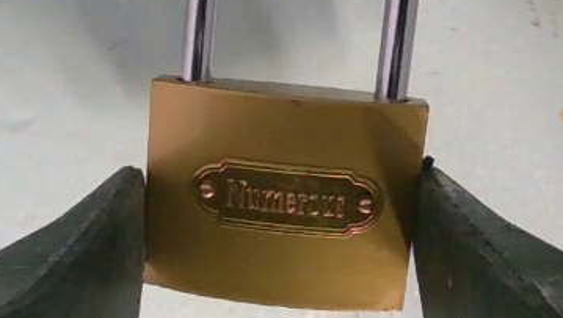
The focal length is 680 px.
distance from the spot at column 94, row 259 to the spot at column 468, row 271? [inches]
Answer:
2.2
How far is the spot at column 174, row 187 from where the picture was taken? [inches]
Answer:
5.4
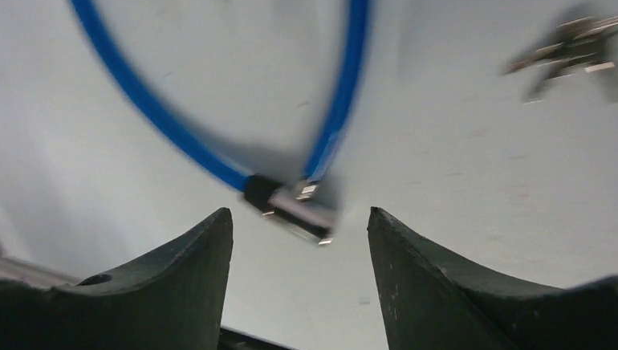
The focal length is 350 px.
distance from the spot at column 153, row 2 to the spot at column 265, row 234? [inches]
Answer:
6.3
How far is the spot at column 153, row 2 from where the picture was taken? [inches]
Answer:
7.5
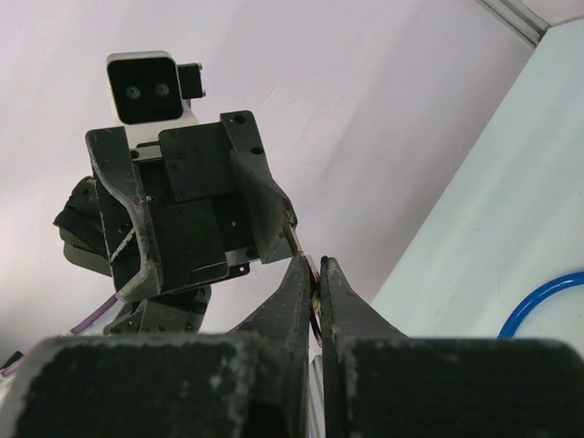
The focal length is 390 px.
distance from the spot at column 569, row 335 to the spot at column 47, row 233? [inches]
Answer:
29.7
How far is the spot at column 410, row 131 from where the picture was taken? [inches]
Answer:
27.4
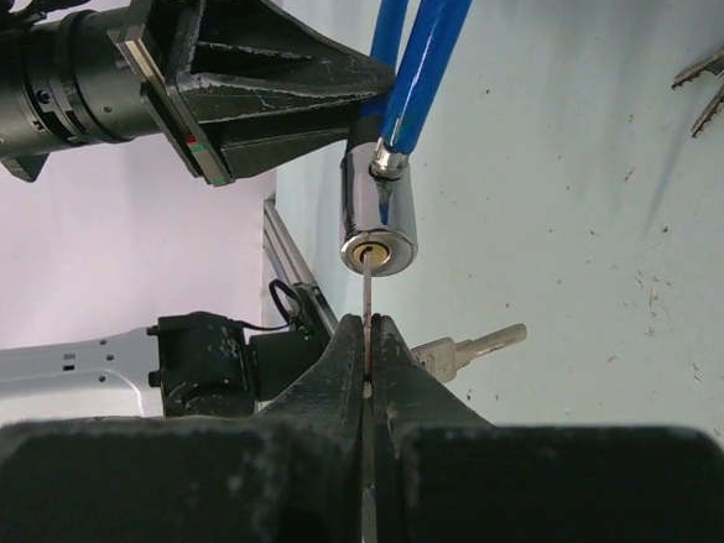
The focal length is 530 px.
distance from the spot at column 95, row 299 to the spot at column 62, row 346? [inches]
Answer:
13.1
How far is the spot at column 369, row 217 from where the picture was taken? [inches]
Answer:
6.5
